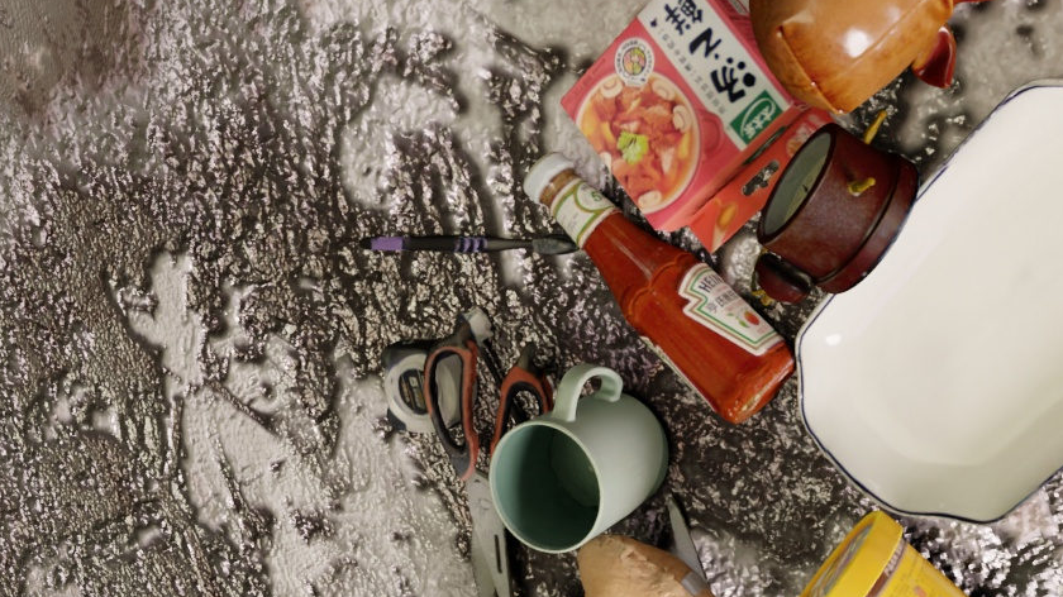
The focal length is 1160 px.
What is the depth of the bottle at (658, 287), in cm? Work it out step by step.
Edges: (536, 162), (773, 397)
Physical size across the line of sight ≈ 20.7 cm
Size in the image = √((773 − 536)² + (397 − 162)²) = 334 px
Distance = focal length × physical size / size in the image = 1160 × 20.7 / 334 = 71.9 cm
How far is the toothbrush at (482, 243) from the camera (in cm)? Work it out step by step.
Edges: (359, 243), (576, 243)
Physical size across the line of sight ≈ 15.1 cm
Size in the image = 576 − 359 = 217 px
Distance = focal length × physical size / size in the image = 1160 × 15.1 / 217 = 80.7 cm
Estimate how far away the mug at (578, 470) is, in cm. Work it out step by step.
Edges: (509, 532), (642, 402)
Physical size across the line of sight ≈ 11.9 cm
Size in the image = √((642 − 509)² + (532 − 402)²) = 186 px
Distance = focal length × physical size / size in the image = 1160 × 11.9 / 186 = 74.2 cm
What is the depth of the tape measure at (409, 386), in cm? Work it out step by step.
Edges: (423, 340), (423, 433)
Physical size across the line of sight ≈ 6.8 cm
Size in the image = 433 − 340 = 93 px
Distance = focal length × physical size / size in the image = 1160 × 6.8 / 93 = 84.8 cm
